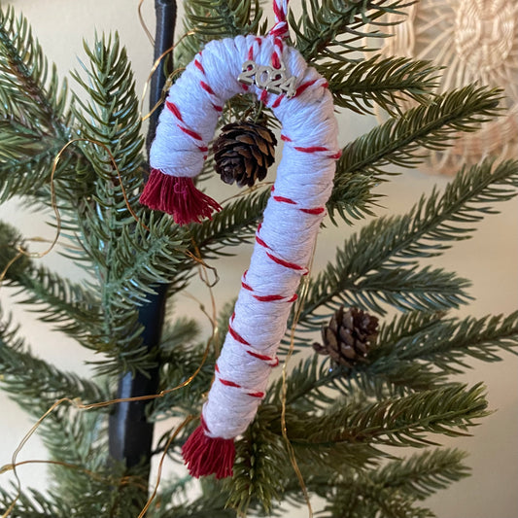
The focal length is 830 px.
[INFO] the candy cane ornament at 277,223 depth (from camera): 24.6 centimeters
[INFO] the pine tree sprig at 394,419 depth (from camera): 26.7 centimeters
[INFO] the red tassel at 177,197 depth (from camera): 25.1 centimeters
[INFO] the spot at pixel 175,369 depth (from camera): 32.4 centimeters
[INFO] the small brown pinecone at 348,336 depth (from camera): 31.6 centimeters
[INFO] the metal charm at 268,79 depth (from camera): 23.0 centimeters
